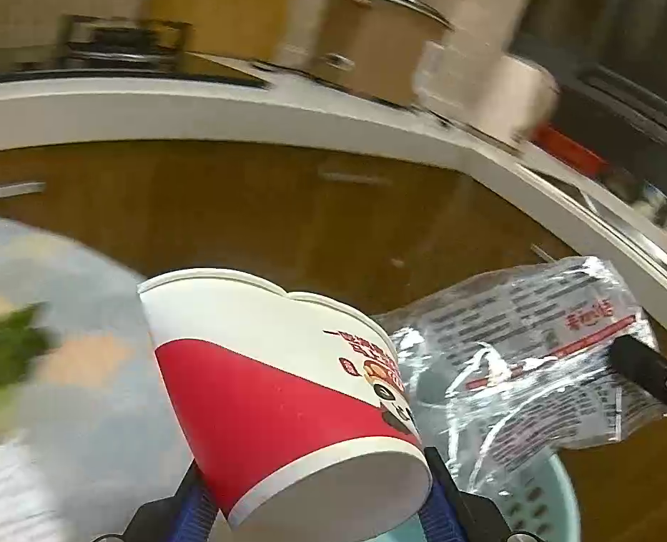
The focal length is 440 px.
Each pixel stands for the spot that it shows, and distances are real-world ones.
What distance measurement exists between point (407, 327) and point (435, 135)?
58.5 centimetres

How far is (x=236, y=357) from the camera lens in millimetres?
101

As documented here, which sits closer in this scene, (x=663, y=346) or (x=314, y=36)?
(x=663, y=346)

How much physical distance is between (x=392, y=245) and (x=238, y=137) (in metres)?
0.409

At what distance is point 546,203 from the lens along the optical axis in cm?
66.2

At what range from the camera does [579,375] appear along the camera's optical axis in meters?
0.174

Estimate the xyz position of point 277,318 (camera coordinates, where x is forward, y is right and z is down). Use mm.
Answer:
(113, -15, 12)

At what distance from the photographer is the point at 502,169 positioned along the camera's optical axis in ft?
2.346

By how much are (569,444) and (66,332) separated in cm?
28.5

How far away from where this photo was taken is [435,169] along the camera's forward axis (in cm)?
74.6

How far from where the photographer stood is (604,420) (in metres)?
0.161

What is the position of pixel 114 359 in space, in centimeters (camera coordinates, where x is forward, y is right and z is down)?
(23.6, -13.0, 4.8)

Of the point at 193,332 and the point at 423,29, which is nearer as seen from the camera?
the point at 193,332

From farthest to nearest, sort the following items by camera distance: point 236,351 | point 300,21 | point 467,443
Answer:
point 300,21 → point 467,443 → point 236,351

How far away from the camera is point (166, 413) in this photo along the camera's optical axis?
0.717ft

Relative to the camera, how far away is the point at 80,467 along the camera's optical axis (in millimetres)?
171

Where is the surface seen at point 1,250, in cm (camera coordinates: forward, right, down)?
(27.3, -25.6, -2.9)

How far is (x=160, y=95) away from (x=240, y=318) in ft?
1.207

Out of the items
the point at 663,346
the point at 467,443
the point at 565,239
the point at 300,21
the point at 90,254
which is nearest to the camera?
the point at 467,443

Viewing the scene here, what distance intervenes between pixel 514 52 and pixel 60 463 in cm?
155.3

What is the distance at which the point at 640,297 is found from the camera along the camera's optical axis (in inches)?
21.82

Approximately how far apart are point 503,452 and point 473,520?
96mm

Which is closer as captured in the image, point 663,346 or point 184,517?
point 184,517
